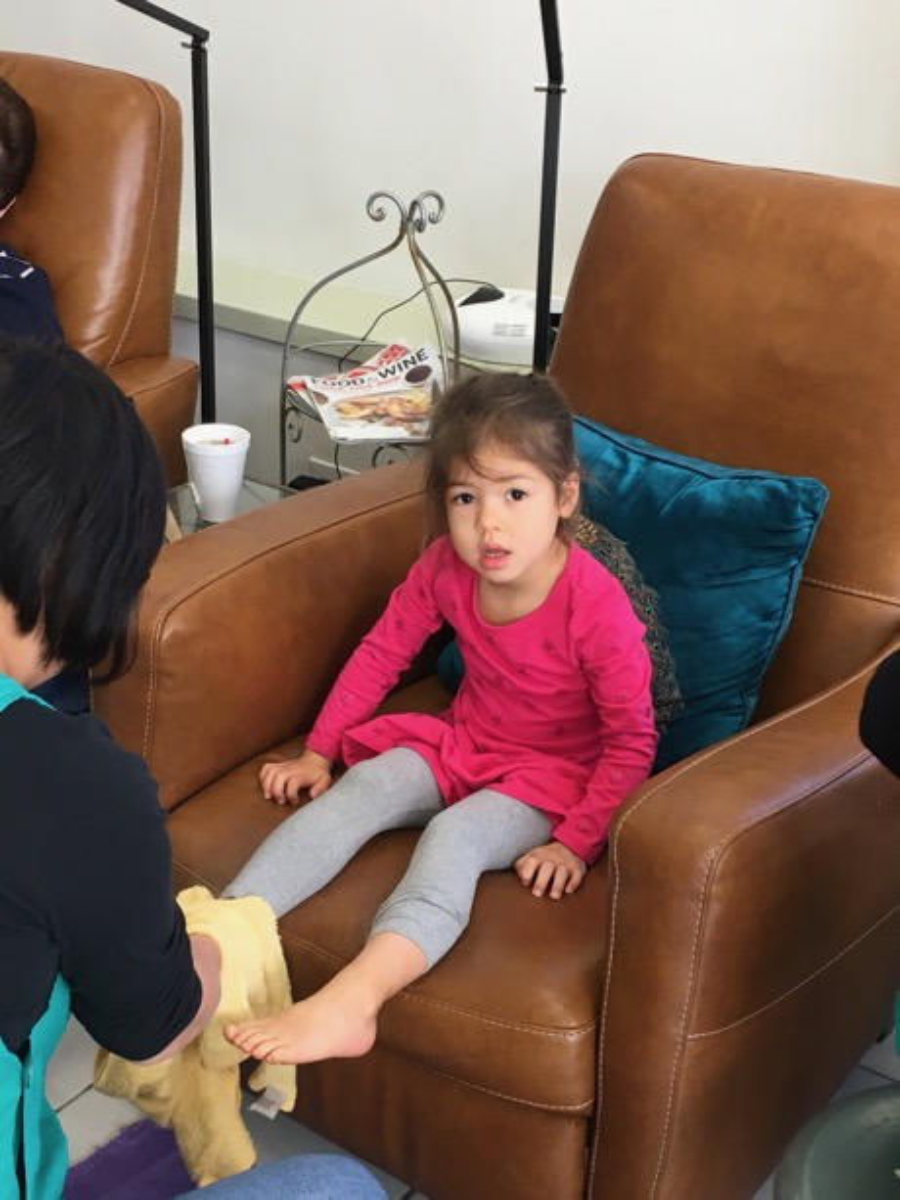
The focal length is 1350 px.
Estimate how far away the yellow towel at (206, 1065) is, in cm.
129.0
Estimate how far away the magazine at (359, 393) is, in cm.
213.7
